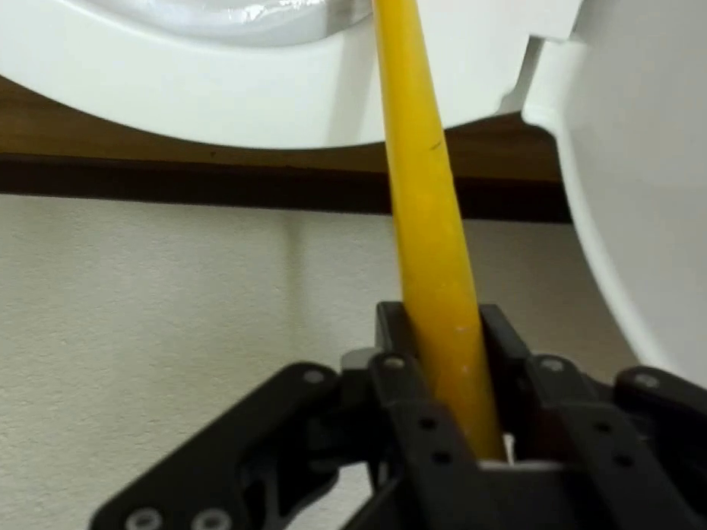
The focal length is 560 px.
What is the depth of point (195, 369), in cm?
61.6
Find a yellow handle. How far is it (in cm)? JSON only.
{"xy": [432, 253], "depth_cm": 15.6}
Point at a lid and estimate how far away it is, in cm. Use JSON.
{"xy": [680, 93], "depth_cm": 26.9}
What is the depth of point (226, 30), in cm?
40.6
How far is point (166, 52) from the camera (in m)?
0.37
